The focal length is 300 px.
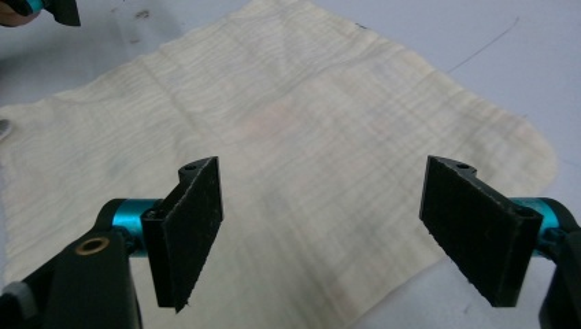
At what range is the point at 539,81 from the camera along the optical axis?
0.183 meters

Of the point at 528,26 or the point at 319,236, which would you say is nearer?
the point at 319,236

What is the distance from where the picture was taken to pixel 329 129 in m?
0.192

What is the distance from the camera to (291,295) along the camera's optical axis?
0.454 ft

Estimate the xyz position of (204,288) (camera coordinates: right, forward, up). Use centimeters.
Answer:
(-4.3, 14.8, -6.2)

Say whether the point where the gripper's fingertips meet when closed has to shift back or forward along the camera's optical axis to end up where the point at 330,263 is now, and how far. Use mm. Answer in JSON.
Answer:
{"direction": "forward", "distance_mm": 31}

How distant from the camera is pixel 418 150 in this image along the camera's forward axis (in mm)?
171

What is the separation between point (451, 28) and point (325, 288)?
0.215 m

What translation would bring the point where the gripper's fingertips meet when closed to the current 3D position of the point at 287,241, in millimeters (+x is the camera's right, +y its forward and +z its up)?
(-10, 41, -34)

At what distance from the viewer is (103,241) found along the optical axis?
0.065 meters

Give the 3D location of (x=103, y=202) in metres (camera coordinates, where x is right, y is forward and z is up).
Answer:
(-0.121, 0.192, -0.025)

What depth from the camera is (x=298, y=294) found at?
139mm

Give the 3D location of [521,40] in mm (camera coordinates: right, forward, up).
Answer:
(161, 206, 86)

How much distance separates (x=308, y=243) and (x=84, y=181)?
0.542 ft

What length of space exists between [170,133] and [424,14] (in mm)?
223

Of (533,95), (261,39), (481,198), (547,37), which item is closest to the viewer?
(481,198)

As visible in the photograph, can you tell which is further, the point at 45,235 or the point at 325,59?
the point at 325,59

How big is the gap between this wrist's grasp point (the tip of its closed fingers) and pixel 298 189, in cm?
5.9

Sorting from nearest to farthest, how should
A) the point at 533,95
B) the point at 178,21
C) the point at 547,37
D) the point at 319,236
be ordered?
1. the point at 319,236
2. the point at 533,95
3. the point at 547,37
4. the point at 178,21

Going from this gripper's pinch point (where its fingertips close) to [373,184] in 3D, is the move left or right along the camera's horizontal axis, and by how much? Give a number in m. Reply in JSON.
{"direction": "right", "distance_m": 0.037}

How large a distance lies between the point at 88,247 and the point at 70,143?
0.215 metres

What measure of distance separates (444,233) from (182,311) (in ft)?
0.404

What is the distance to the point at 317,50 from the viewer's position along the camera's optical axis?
242 millimetres

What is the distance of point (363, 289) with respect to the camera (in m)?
0.134

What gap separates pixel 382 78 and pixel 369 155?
0.221 feet

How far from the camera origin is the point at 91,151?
0.223 metres

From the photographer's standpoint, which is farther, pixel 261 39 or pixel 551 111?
pixel 261 39
